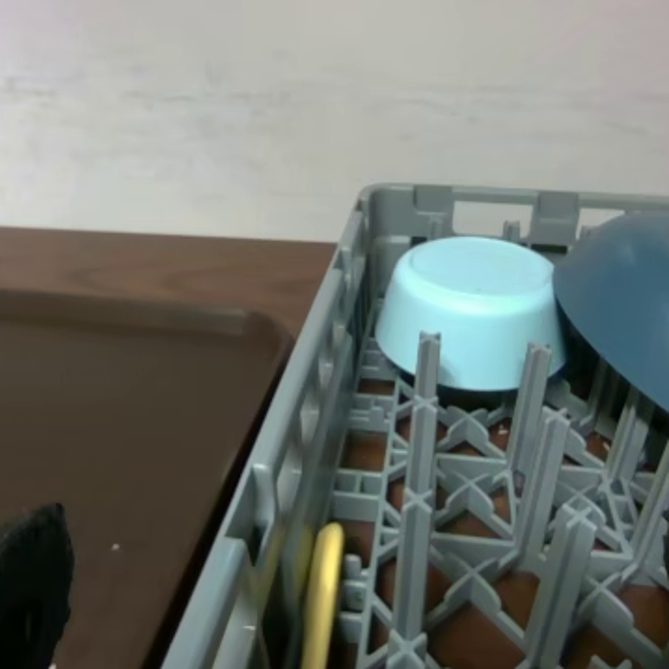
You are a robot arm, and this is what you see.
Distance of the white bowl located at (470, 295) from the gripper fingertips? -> 246 millimetres from the fingertips.
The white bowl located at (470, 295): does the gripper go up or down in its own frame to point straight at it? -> It's down in the gripper's frame.
